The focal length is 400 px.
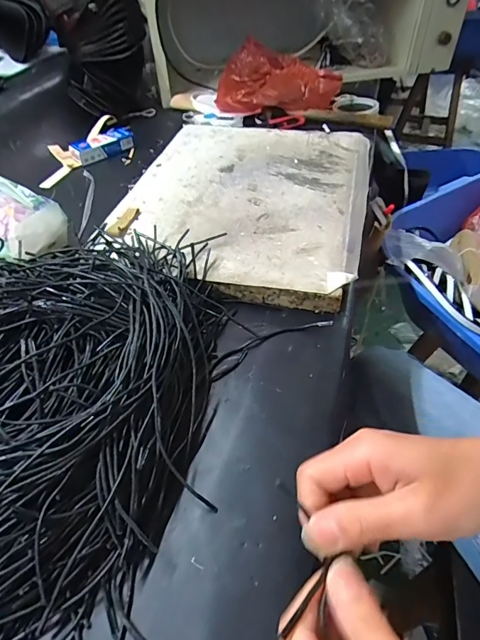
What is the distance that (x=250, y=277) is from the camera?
417mm

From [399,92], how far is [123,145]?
2075 millimetres

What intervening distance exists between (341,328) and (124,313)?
20.8 centimetres

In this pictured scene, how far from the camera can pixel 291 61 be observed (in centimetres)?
86.8

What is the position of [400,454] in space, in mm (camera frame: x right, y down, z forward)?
(82, 69, 207)

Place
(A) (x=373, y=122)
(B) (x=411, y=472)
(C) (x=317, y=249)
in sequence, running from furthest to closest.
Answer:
(A) (x=373, y=122), (C) (x=317, y=249), (B) (x=411, y=472)

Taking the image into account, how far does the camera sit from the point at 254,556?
10.28 inches

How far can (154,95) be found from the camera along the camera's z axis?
3.050 feet

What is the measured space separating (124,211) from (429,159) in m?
1.742

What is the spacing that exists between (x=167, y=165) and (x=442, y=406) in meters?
0.493

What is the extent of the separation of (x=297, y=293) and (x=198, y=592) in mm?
263

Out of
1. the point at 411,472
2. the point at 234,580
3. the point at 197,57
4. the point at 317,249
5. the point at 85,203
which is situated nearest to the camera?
the point at 411,472

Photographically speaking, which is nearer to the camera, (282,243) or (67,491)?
(67,491)

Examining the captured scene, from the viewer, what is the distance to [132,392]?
0.290 m

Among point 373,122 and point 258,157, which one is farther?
point 373,122

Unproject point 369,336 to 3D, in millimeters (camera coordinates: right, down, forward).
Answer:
(422, 54, 1317)

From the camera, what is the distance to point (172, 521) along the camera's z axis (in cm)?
28.2

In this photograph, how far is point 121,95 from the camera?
0.799m

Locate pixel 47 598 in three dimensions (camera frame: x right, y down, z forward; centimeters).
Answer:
(-11.3, 16.3, 23.6)

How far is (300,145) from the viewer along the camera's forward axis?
0.633 meters

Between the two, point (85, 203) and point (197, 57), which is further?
point (197, 57)

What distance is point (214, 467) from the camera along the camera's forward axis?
0.305m

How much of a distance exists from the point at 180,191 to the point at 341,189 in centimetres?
21.5
